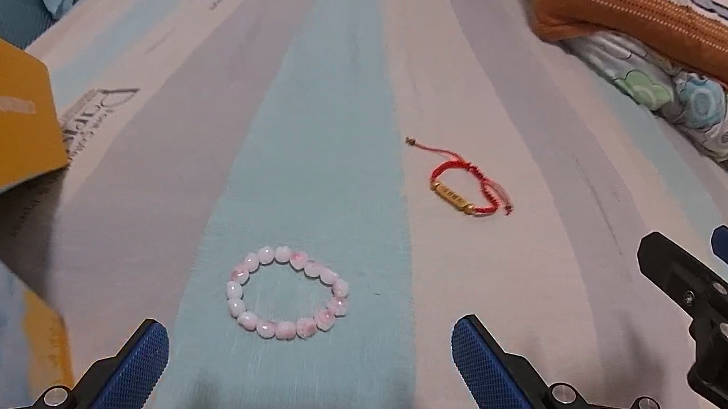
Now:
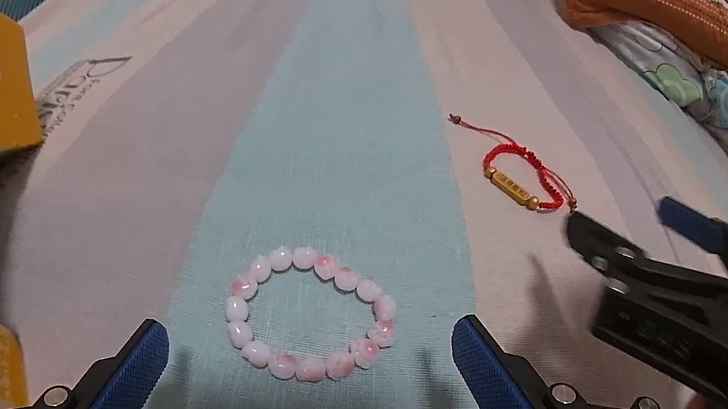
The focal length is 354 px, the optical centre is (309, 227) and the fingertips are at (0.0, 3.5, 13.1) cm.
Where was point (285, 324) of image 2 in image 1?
[268, 300]
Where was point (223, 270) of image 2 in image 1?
[224, 263]
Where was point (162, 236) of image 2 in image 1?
[177, 240]
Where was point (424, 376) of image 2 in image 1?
[370, 338]
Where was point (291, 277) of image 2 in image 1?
[273, 268]
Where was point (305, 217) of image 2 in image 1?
[285, 222]
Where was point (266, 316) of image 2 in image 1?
[255, 295]
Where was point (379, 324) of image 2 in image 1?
[335, 299]
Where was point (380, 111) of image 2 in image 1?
[349, 136]
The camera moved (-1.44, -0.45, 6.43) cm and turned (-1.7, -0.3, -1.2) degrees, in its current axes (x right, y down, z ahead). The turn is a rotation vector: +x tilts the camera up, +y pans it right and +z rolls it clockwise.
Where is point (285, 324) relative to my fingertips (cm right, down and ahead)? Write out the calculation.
Match in image 1: (268, 300)
Lens distortion: small
With the camera's turn undone = (268, 300) rotated by (1.7, 0.3, 1.2) degrees = (269, 288)
Disparity in y = 288 − 324 = -36 px
Pixels from centre = 288 − 227 = 61 px
Depth = (focal length × move down − pixels from centre × move ahead) ÷ disparity = (354 × (-0.45) − 61 × 6.43) ÷ (-36) = (-159.3 − 392.23) ÷ (-36) = -551.53 ÷ (-36) = 15.3 cm
Right of the camera = (x − centre x) × depth ÷ focal length = (285 − 309) × 15.3 ÷ 354 = -1.0 cm
Down from the camera = (y − centre y) × depth ÷ focal length = (324 − 227) × 15.3 ÷ 354 = 4.2 cm
From the fingertips = (right, down, depth) − fingertips = (-1.0, 4.2, 15.3) − (0.0, 3.5, 13.1) = (-1.0, 0.7, 2.2) cm
Is that point where the fingertips would close? no
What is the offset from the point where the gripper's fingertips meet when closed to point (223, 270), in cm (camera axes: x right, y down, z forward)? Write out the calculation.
Match in image 1: (224, 263)
Lens distortion: small
With the camera's turn undone = (224, 263) rotated by (1.7, 0.3, 1.2) degrees = (226, 251)
Disparity in y = 251 − 270 = -19 px
Pixels from centre = 251 − 227 = 24 px
Depth = (focal length × move down − pixels from centre × move ahead) ÷ disparity = (354 × (-0.45) − 24 × 6.43) ÷ (-19) = (-159.3 − 154.32) ÷ (-19) = -313.62 ÷ (-19) = 16.5 cm
Right of the camera = (x − centre x) × depth ÷ focal length = (223 − 309) × 16.5 ÷ 354 = -4.0 cm
Down from the camera = (y − centre y) × depth ÷ focal length = (270 − 227) × 16.5 ÷ 354 = 2.0 cm
From the fingertips = (right, down, depth) − fingertips = (-4.0, 2.0, 16.5) − (0.0, 3.5, 13.1) = (-4.0, -1.5, 3.4) cm
Is that point where the fingertips would close? no
